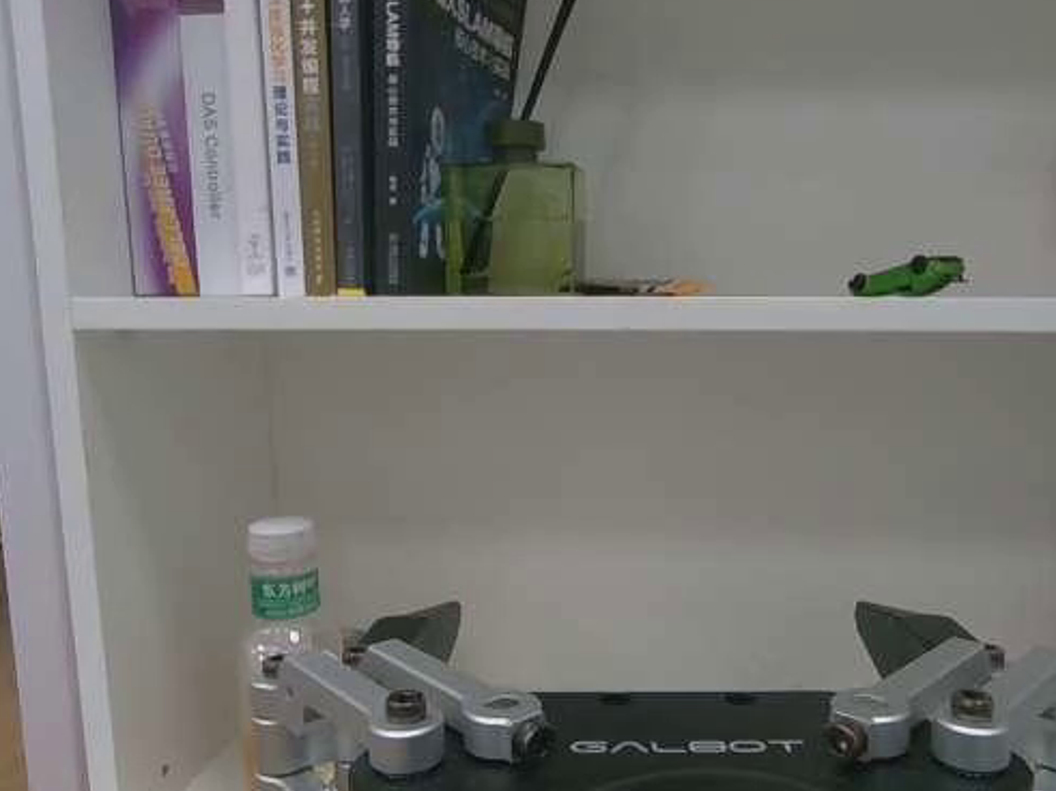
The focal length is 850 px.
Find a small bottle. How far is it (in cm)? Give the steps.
Position in the image: (515, 209)
Edges: (446, 208), (583, 208)
Span in the image = 583 - 446 = 137 px
Actual span ≈ 9.4 cm
Depth = focal length · actual span / span in the image = 850 · 9.4 / 137 = 58.3 cm
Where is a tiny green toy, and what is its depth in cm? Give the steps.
Position in the image: (925, 274)
Edges: (857, 276), (964, 276)
Span in the image = 964 - 857 = 107 px
Actual span ≈ 7.4 cm
Depth = focal length · actual span / span in the image = 850 · 7.4 / 107 = 58.8 cm
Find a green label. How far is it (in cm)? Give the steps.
Position in the image: (276, 596)
Edges: (253, 600), (319, 593)
Span in the image = √((319 - 253)² + (600 - 593)²) = 66 px
Actual span ≈ 4.0 cm
Depth = focal length · actual span / span in the image = 850 · 4.0 / 66 = 51.5 cm
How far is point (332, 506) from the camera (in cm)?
74.5
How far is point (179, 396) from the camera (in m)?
0.595
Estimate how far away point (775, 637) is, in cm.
74.1
